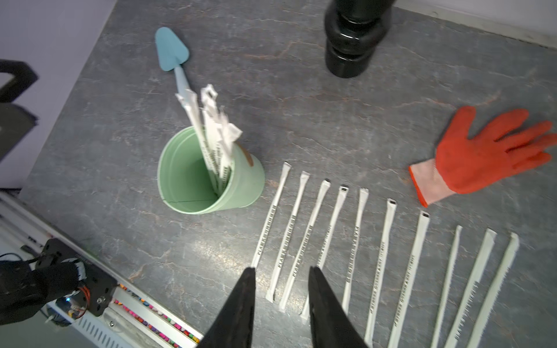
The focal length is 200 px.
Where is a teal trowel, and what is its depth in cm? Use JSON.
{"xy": [173, 51], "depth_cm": 44.8}
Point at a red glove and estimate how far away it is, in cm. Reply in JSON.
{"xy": [468, 164], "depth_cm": 32.4}
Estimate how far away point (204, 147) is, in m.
0.265
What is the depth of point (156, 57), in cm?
46.6
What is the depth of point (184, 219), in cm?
40.1
